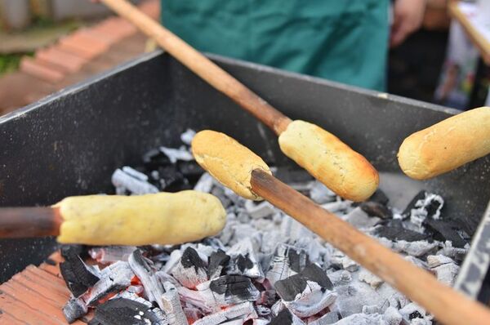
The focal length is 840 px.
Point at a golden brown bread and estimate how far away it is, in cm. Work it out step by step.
Location: (329, 160)
Edge pixels: (286, 130), (373, 191)
Apparent size = sqrt((373 - 286)^2 + (191 - 130)^2) = 106 px
Physical size ≈ 11.1 cm
Distance from the camera = focal length * physical size / apparent size = 840 * 11.1 / 106 = 88.0 cm
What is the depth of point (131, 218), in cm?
78.6
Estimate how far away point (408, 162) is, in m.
0.863
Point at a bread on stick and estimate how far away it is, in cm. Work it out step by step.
Location: (140, 218)
Edge pixels: (62, 223), (225, 215)
Apparent size = sqrt((225 - 62)^2 + (223 - 215)^2) = 163 px
Physical size ≈ 15.4 cm
Distance from the camera = focal length * physical size / apparent size = 840 * 15.4 / 163 = 79.4 cm
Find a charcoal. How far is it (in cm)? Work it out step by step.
Location: (228, 291)
Edge pixels: (199, 292), (257, 290)
Apparent size = sqrt((257 - 199)^2 + (292 - 290)^2) = 58 px
Physical size ≈ 6.2 cm
Distance from the camera = focal length * physical size / apparent size = 840 * 6.2 / 58 = 89.8 cm
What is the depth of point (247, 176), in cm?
85.1
